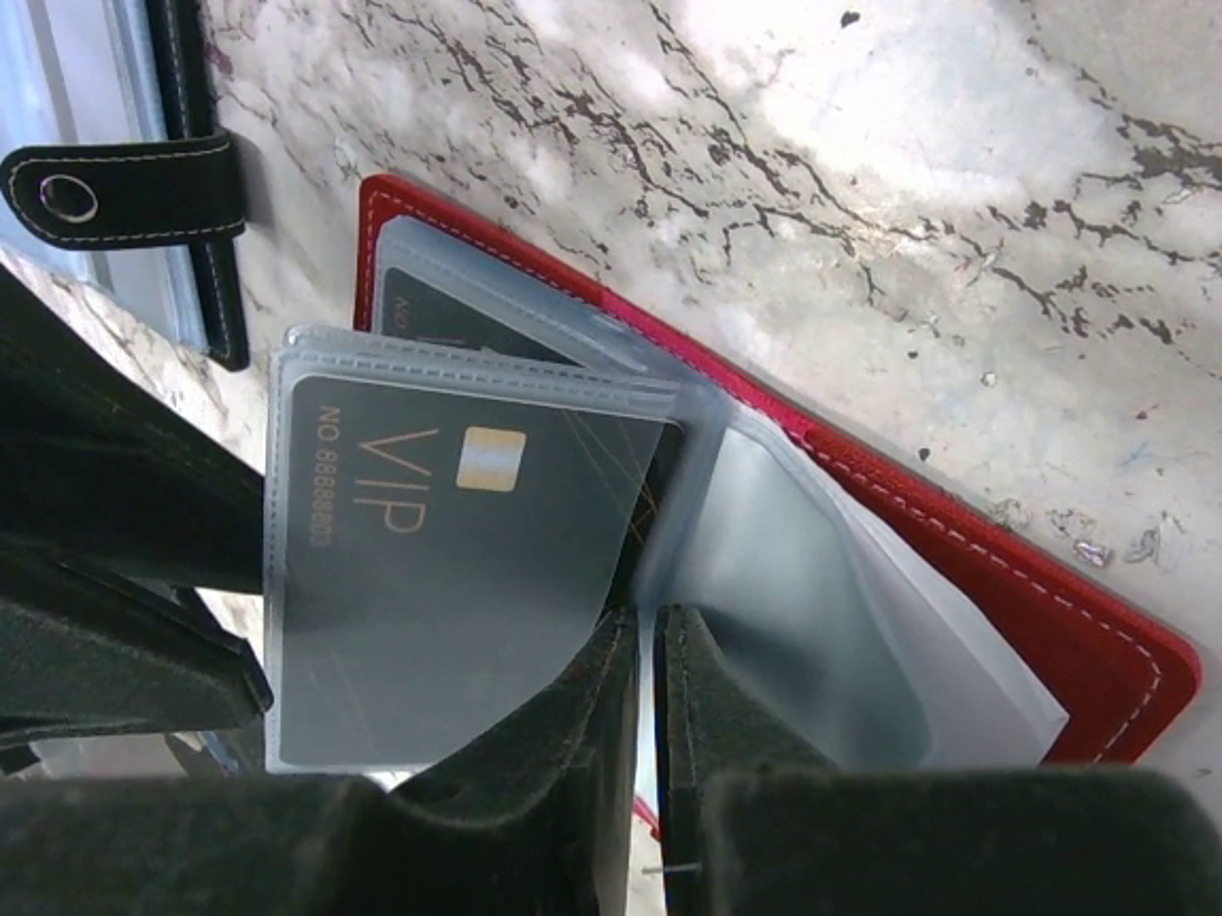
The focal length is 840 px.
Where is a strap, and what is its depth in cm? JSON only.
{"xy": [149, 192], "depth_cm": 18.0}
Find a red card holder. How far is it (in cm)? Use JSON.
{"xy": [1121, 674], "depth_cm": 10.7}
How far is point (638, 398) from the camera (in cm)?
13.0
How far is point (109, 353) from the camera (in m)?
0.289
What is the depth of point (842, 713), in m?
0.135
